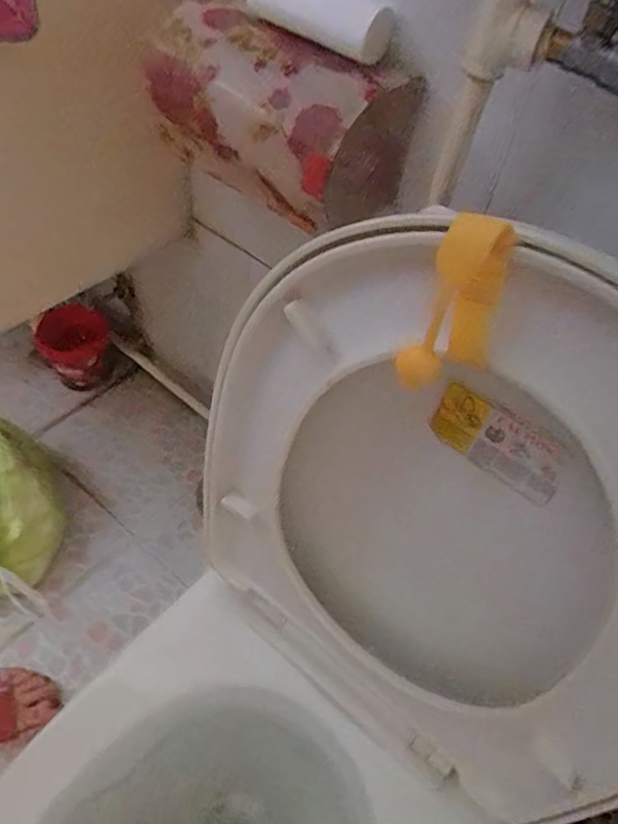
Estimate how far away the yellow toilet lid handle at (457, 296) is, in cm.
26.7
